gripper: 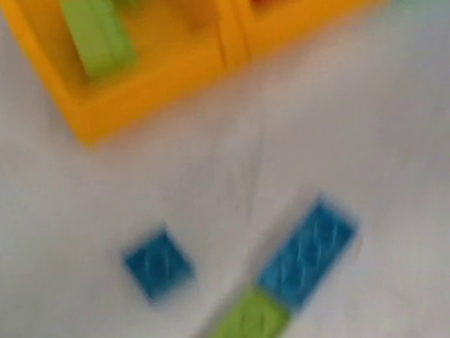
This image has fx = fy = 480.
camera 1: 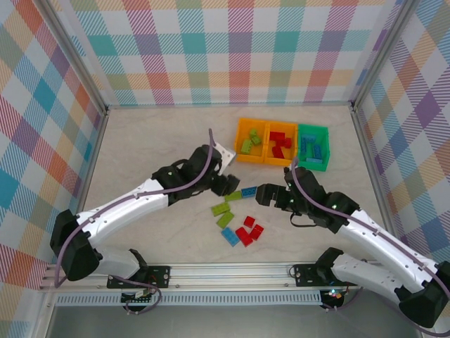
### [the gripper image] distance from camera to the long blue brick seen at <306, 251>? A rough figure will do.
0.27 m.

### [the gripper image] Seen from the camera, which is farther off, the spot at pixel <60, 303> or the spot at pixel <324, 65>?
The spot at pixel <324, 65>.

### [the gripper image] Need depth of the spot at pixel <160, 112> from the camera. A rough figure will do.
0.34 m.

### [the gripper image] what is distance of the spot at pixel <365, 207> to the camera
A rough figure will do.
0.31 m.

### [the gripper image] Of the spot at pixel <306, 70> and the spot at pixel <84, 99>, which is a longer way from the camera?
The spot at pixel <306, 70>.

